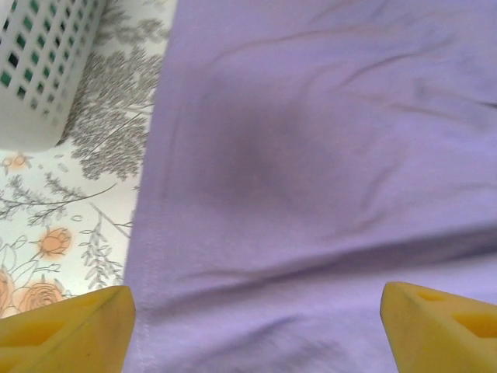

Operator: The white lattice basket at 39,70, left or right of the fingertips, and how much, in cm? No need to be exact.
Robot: 13 centimetres to the left
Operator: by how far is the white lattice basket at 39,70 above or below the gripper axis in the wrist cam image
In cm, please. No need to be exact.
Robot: 6 centimetres up
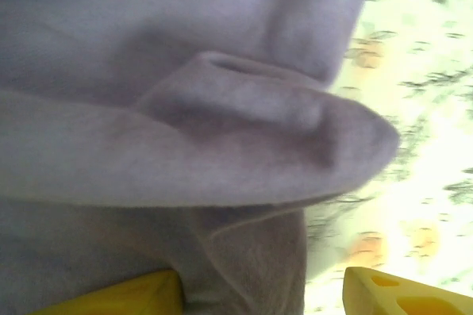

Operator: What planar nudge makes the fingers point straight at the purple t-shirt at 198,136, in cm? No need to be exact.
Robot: 2 centimetres to the left; 5 centimetres up
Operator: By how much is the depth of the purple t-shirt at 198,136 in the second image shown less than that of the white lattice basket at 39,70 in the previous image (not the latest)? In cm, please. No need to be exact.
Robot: 10 centimetres
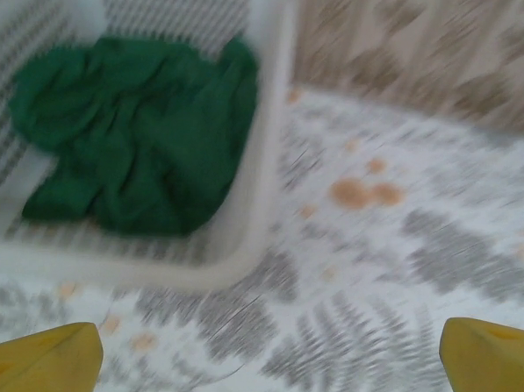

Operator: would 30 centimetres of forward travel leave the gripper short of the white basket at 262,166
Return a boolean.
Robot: False
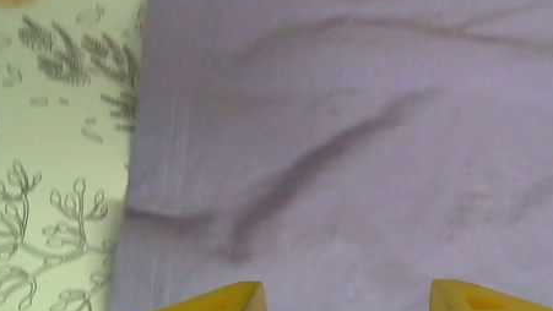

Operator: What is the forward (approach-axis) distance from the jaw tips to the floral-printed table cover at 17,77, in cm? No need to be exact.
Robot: 11 centimetres
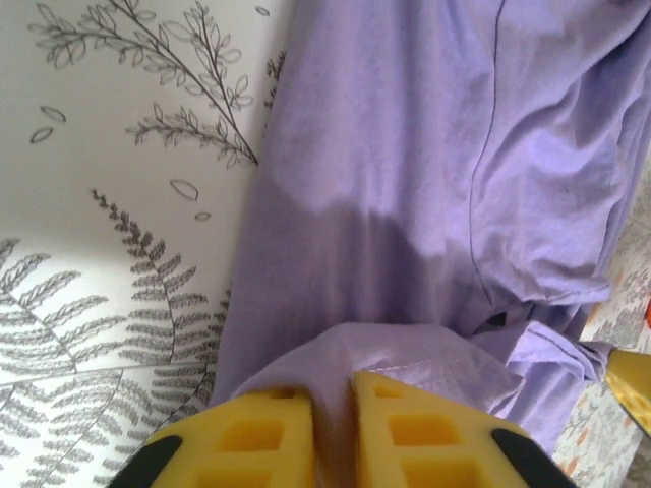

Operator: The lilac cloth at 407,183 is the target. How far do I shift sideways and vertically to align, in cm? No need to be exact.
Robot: 3 centimetres to the right; 3 centimetres up
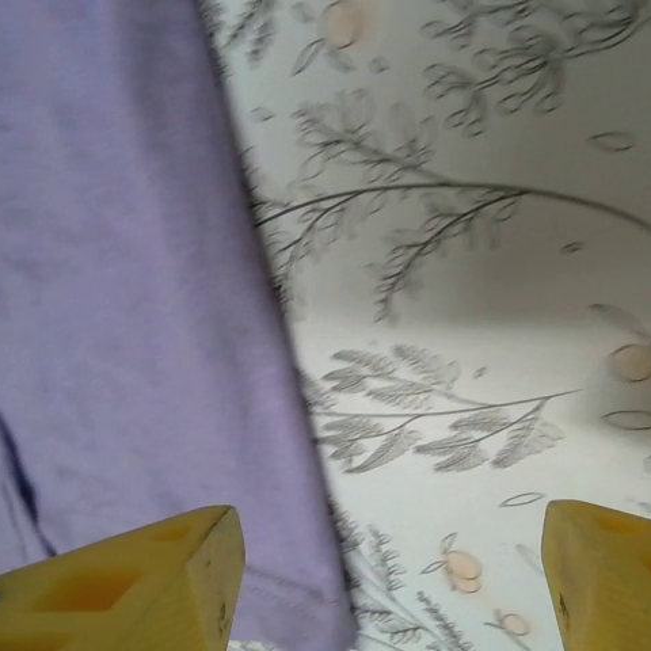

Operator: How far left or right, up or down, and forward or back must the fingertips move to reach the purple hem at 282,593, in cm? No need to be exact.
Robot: 3 centimetres to the left; 8 centimetres down; 5 centimetres forward
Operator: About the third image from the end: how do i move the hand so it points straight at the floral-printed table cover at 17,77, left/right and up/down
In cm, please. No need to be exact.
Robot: 13 centimetres to the left; 1 centimetre up
